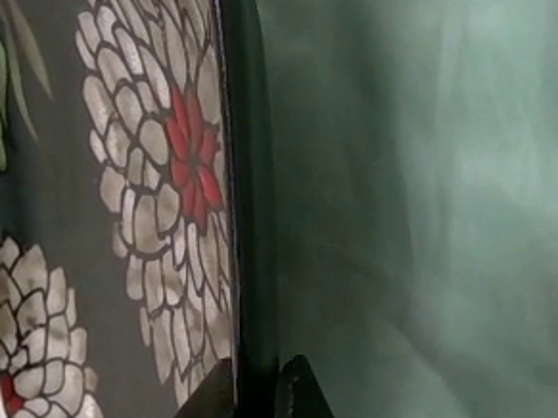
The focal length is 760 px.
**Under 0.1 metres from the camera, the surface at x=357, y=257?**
no

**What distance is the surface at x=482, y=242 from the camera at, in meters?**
approx. 0.132 metres

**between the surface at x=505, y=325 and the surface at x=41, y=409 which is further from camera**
the surface at x=41, y=409

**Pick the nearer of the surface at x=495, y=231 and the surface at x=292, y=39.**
the surface at x=495, y=231

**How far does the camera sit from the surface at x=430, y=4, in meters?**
approx. 0.133 metres

